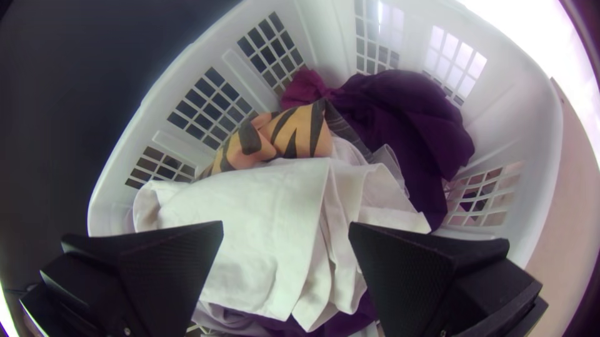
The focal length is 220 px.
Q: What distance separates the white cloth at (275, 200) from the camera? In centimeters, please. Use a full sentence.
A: The z-distance from the camera to the white cloth at (275, 200) is 14.5 cm.
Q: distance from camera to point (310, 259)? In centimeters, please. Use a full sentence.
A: Point (310, 259) lies at roughly 14.3 cm from the camera.
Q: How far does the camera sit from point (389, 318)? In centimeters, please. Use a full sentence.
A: Along the camera's viewing axis, point (389, 318) is 6.6 cm out.
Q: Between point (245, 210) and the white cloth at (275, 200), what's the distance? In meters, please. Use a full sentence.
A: Between point (245, 210) and the white cloth at (275, 200), the distance is 0.025 m.
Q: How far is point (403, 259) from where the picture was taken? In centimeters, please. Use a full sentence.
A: From where the picture was taken, point (403, 259) is about 6.3 cm away.
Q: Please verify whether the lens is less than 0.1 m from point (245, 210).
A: no
